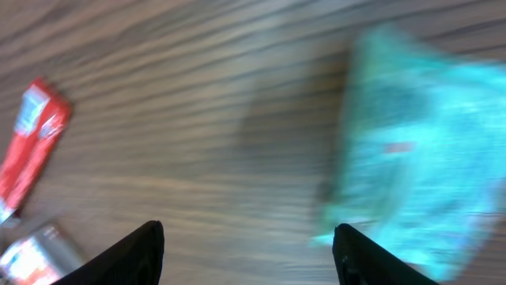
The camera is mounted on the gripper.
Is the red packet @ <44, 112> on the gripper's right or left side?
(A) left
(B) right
A
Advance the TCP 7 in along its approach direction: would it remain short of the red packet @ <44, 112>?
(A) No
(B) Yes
A
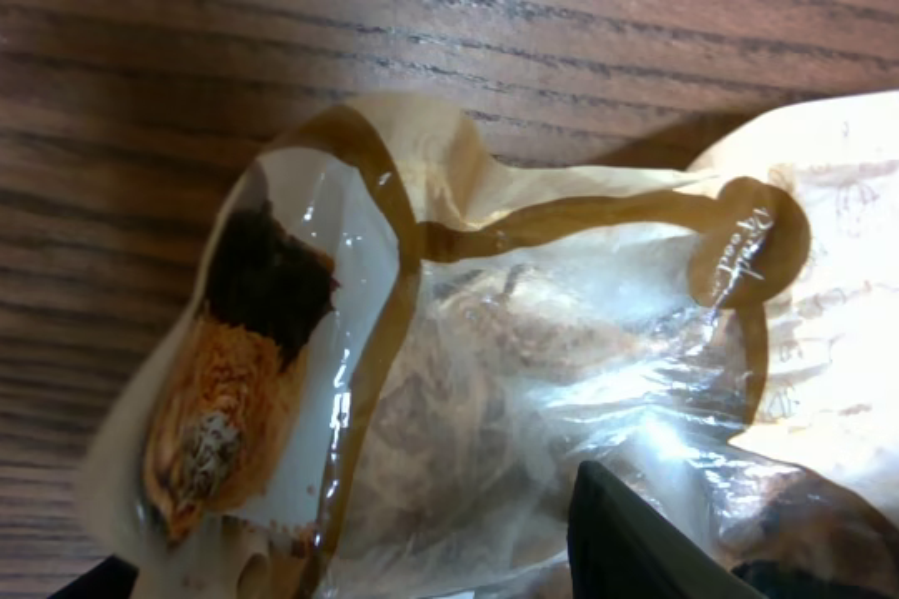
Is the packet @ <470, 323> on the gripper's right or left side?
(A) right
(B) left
A
